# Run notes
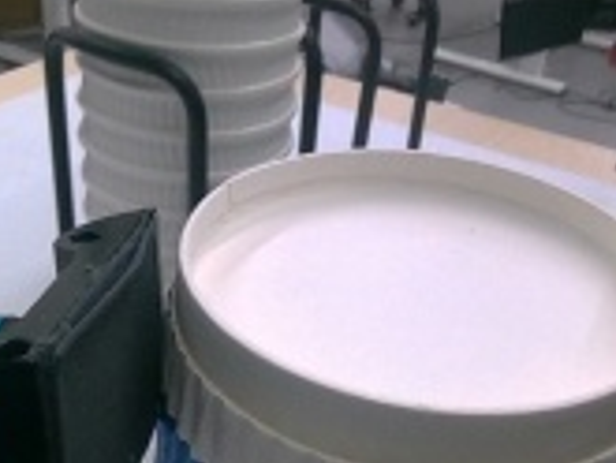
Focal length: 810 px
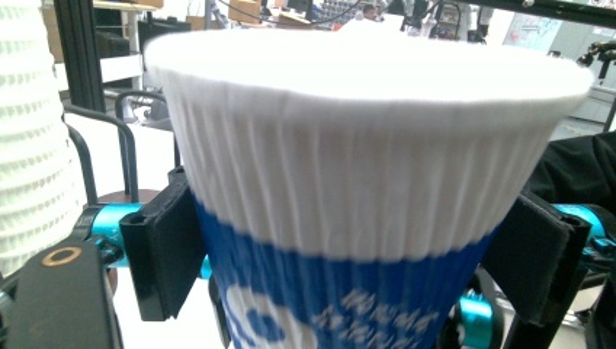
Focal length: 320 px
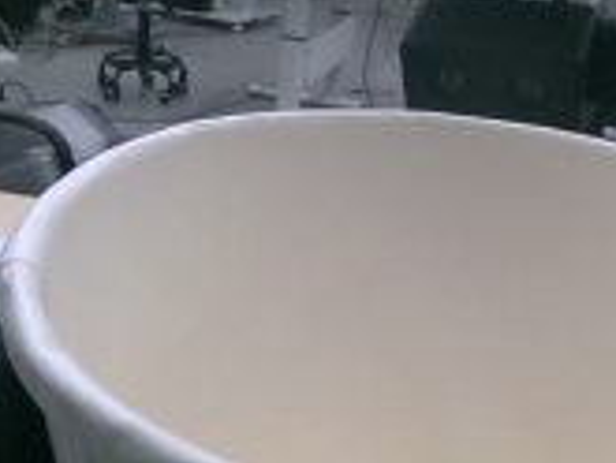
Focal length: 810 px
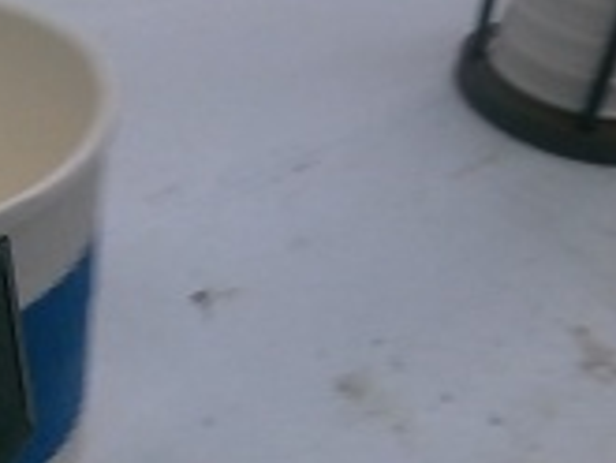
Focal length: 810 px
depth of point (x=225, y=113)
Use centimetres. 31.7 cm.
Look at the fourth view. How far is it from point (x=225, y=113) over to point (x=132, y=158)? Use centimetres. 4.7 cm.
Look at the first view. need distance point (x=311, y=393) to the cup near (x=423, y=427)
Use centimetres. 1.0 cm.
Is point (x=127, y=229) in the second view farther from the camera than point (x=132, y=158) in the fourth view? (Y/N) N.
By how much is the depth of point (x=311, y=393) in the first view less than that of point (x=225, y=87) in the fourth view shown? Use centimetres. 25.9 cm.
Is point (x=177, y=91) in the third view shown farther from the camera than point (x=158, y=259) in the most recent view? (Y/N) Y.
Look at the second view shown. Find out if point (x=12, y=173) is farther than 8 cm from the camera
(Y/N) Y.
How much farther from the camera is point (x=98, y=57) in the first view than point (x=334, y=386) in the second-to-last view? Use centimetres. 15.5 cm.
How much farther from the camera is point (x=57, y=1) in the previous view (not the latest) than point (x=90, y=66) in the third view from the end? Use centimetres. 301.0 cm.
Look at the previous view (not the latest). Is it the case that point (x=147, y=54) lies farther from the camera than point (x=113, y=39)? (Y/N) N.
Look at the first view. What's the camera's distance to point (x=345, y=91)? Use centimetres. 64.1 cm.
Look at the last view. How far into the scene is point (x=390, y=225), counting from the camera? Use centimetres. 27.5 cm.
